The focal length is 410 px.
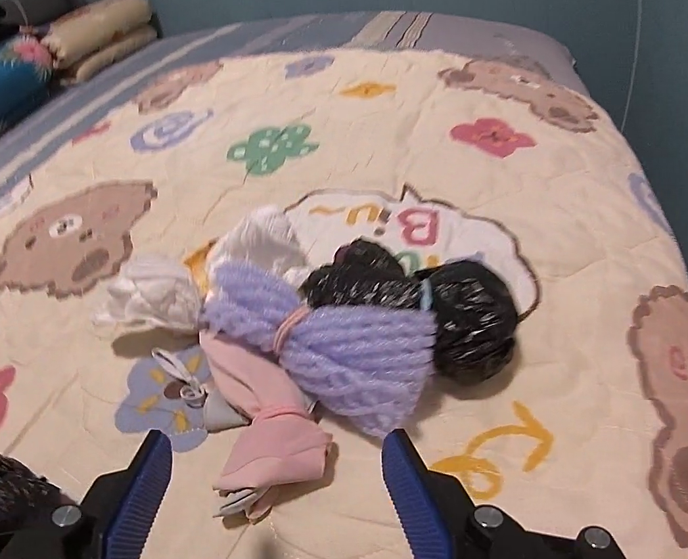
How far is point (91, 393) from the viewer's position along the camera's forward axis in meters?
0.214

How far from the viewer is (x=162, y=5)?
1.495 metres

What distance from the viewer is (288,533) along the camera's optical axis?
0.496 ft

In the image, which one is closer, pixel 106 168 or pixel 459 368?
pixel 459 368

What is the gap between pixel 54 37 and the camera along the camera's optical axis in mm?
1047

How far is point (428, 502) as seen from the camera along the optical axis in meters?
0.083

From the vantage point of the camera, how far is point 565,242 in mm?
265

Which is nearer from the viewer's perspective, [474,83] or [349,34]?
[474,83]

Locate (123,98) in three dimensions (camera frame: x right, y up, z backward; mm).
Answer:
(-529, 482, -839)

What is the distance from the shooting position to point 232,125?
17.91 inches

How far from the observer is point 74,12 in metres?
1.246

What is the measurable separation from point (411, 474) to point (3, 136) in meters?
1.536

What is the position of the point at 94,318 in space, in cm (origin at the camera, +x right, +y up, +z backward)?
(-15.9, -2.2, -22.3)

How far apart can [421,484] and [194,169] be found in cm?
38.9

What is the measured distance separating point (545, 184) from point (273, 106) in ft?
1.097

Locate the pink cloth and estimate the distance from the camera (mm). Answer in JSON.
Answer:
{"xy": [269, 431], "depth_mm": 170}

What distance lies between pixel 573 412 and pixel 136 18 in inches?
80.87

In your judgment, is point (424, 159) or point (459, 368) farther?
point (424, 159)
